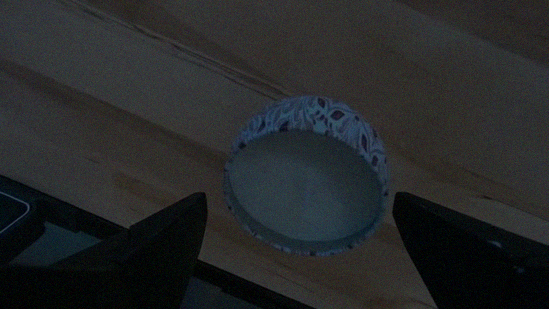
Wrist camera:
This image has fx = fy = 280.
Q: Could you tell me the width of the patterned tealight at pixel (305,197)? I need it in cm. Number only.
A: 5.8
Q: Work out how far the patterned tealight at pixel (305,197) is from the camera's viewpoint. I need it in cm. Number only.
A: 11.0
